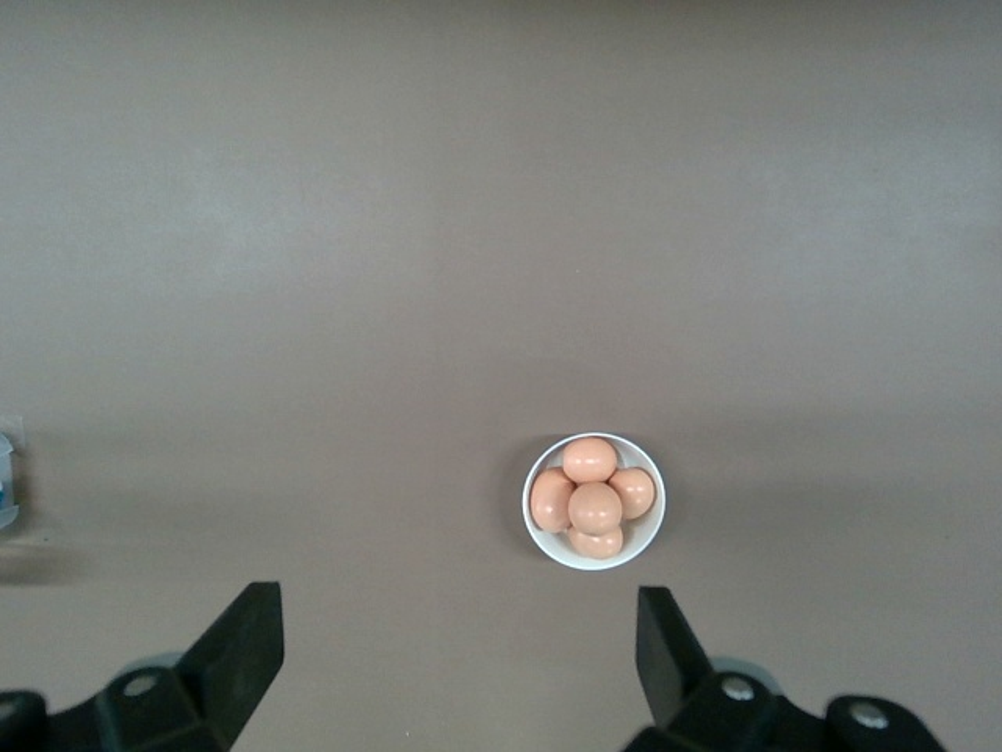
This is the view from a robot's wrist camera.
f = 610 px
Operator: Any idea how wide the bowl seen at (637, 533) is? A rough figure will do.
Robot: around 119 millimeters
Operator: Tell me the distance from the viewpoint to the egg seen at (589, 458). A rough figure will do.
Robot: around 497 millimeters
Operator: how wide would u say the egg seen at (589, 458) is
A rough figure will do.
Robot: around 44 millimeters
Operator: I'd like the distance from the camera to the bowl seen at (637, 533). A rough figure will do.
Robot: around 516 millimeters
